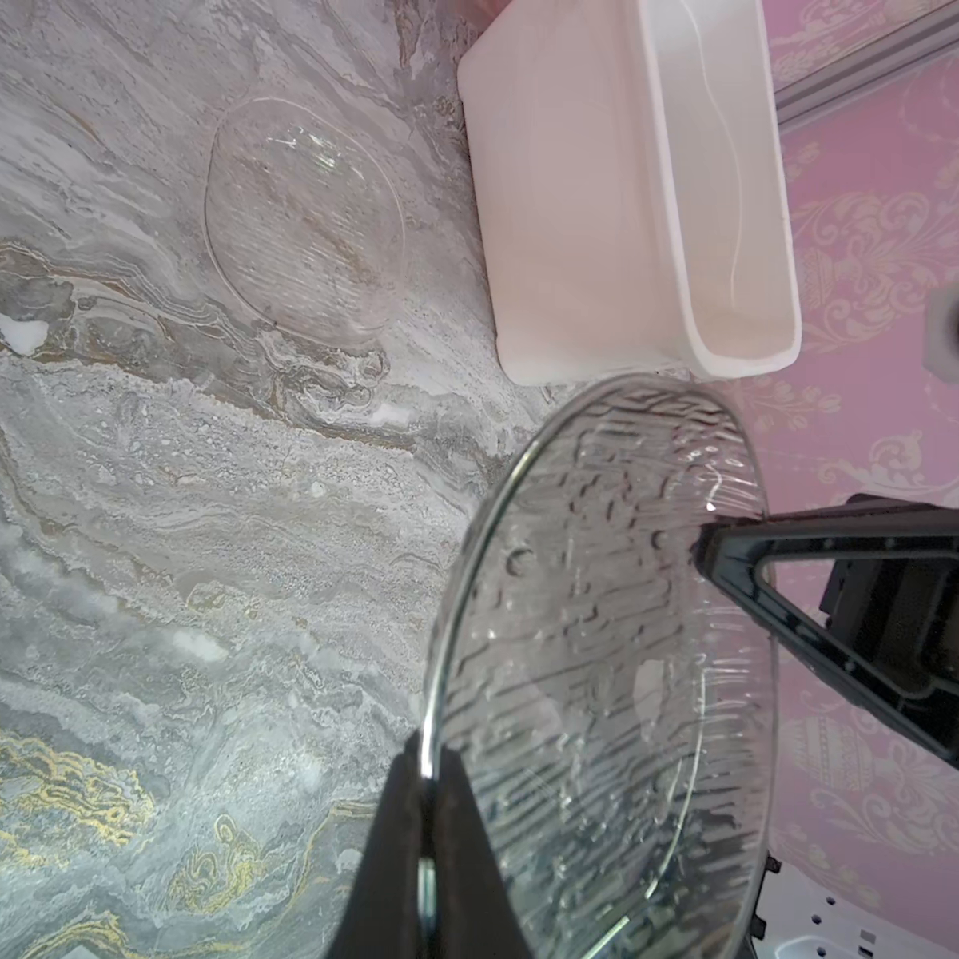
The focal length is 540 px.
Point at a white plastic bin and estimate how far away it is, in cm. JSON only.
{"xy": [619, 108], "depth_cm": 35.0}
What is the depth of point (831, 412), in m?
0.664
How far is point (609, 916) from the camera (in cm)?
13.2
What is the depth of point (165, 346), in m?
0.309
